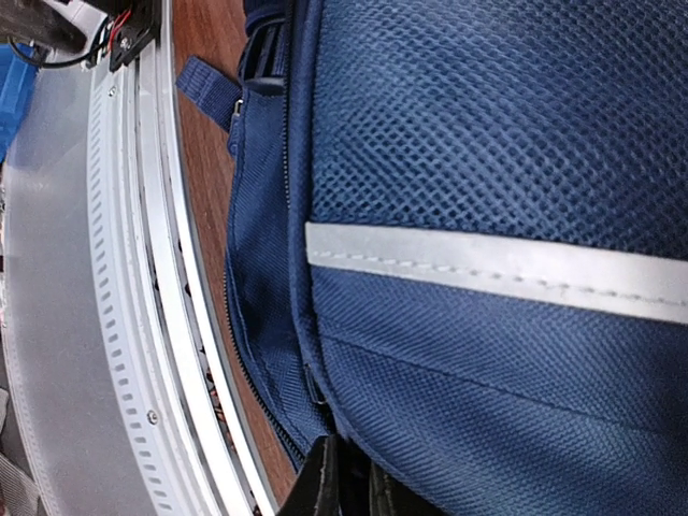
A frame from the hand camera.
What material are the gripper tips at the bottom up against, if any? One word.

Fabric

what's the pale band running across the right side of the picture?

It's a light grey, reflective-looking strip stitched onto dark blue fabric.

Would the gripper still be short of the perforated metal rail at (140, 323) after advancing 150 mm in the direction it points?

No.

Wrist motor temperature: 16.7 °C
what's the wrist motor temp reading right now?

The wrist motor temperature reads 16.7 °C.

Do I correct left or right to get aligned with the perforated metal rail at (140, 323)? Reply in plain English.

Pretty sure it's left.

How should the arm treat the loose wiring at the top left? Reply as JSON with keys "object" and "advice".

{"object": "loose wiring", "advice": "Keep clear of it, and don't pull or snag the wires."}

